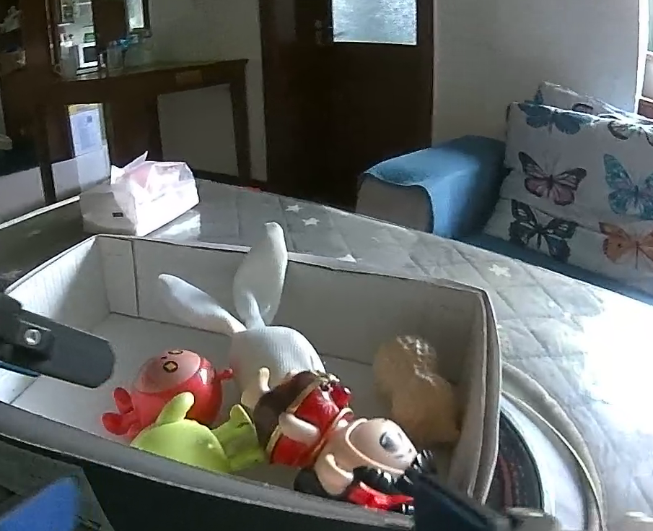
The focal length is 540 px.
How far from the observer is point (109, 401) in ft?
0.98

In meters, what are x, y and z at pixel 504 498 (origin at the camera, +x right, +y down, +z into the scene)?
(0.098, 0.118, 0.253)

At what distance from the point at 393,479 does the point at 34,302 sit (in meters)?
0.25

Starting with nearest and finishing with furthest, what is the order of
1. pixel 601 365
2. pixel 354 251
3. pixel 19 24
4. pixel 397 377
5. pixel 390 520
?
pixel 390 520
pixel 397 377
pixel 601 365
pixel 354 251
pixel 19 24

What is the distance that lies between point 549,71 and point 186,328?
174.7cm

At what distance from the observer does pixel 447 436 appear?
0.26 meters

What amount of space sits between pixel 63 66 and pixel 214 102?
198.8 cm

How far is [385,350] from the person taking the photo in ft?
0.99

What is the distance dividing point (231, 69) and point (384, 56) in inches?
28.47

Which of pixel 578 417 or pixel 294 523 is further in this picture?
pixel 578 417

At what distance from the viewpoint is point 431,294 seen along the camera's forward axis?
326 millimetres

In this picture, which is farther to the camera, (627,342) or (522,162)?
(522,162)

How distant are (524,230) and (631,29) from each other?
866 mm

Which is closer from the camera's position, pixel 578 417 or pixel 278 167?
pixel 578 417

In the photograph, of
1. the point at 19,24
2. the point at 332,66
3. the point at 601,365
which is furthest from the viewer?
the point at 19,24

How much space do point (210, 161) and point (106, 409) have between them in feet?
8.58

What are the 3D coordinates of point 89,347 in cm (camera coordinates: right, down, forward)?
(-8.1, 2.7, 17.1)

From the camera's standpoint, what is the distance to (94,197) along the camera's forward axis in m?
0.56

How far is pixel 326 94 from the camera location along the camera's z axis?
248.3cm

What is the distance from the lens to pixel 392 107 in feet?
7.46

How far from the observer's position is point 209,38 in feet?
8.20

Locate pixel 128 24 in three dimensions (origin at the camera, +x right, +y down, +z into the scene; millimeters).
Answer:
(-1175, -1570, 2998)

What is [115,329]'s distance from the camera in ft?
1.23
